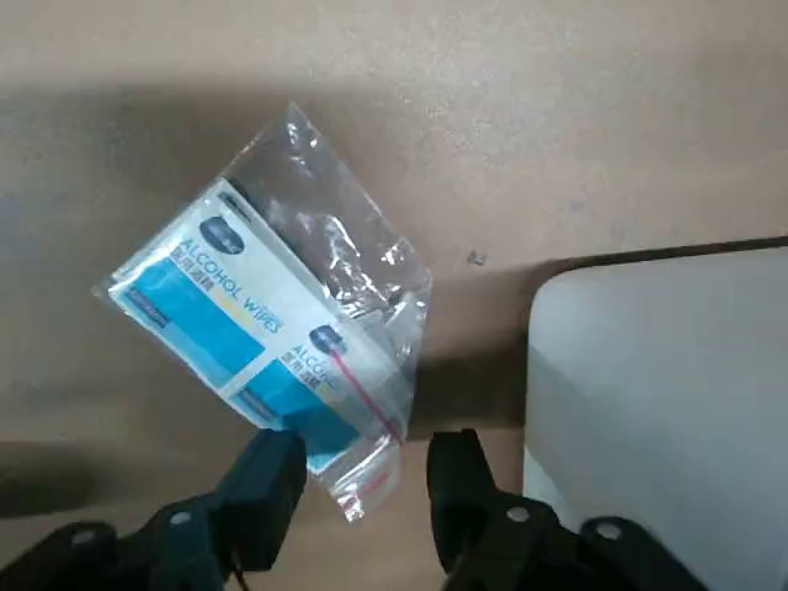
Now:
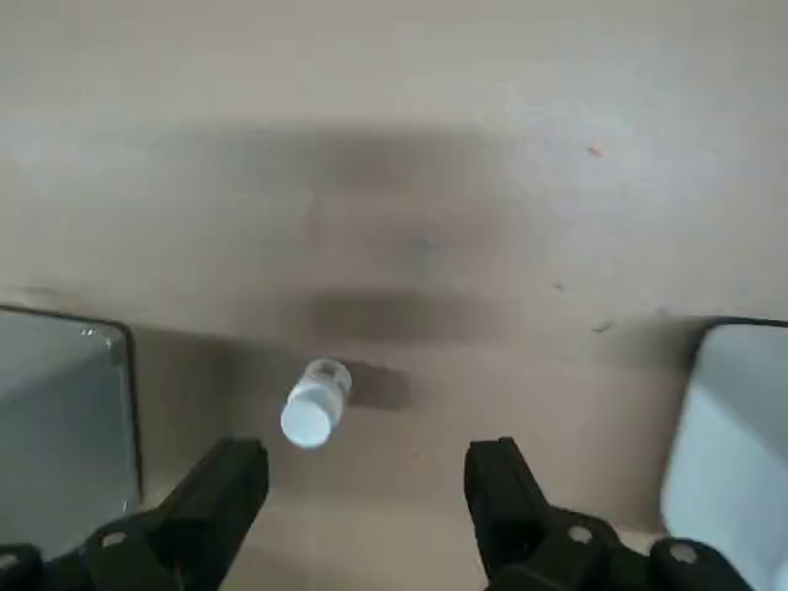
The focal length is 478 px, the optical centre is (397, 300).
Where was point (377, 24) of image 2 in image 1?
out of view
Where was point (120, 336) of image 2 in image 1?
out of view
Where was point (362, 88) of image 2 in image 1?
out of view
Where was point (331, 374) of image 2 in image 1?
out of view
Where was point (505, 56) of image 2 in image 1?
out of view
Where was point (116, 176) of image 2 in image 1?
out of view
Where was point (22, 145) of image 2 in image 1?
out of view
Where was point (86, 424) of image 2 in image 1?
out of view
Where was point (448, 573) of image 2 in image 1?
out of view
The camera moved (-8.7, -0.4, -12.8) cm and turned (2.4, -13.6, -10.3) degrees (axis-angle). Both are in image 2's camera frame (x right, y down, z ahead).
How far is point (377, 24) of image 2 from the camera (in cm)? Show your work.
Same point in image 1: out of view, so can't triangulate
Estimated depth ≈ 25.9 cm
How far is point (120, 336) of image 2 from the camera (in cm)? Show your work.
Same point in image 1: out of view, so can't triangulate
Estimated depth ≈ 33.1 cm
